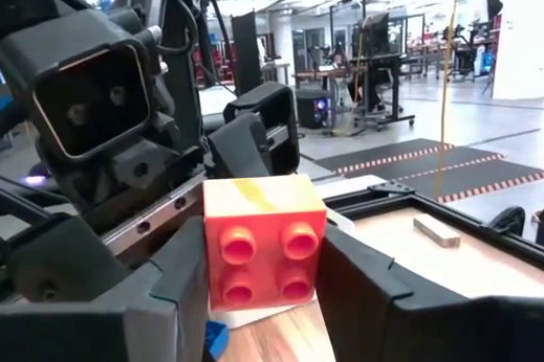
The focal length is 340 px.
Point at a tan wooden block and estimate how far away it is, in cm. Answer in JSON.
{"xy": [437, 230], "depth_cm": 49.1}
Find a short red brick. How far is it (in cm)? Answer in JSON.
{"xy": [262, 247], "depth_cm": 9.0}
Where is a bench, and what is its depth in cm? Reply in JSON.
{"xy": [477, 263], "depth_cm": 43.1}
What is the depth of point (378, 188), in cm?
63.8
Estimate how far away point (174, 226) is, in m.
0.17
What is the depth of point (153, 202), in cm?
16.1
